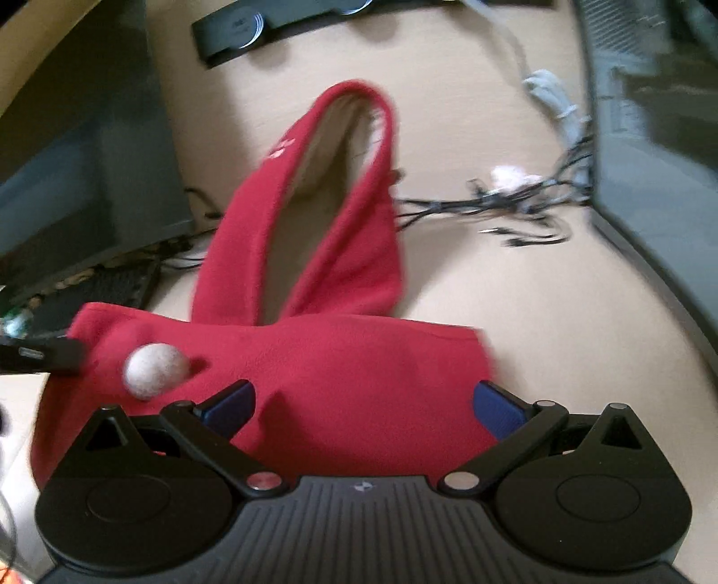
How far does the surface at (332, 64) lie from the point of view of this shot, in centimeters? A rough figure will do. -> 34 centimeters
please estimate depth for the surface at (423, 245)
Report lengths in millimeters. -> 336 millimeters
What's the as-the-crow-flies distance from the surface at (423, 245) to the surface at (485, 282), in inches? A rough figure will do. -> 4 inches
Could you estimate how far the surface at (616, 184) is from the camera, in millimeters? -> 253 millimeters
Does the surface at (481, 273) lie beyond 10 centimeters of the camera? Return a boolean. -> true
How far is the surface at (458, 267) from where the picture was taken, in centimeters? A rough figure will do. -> 29 centimeters
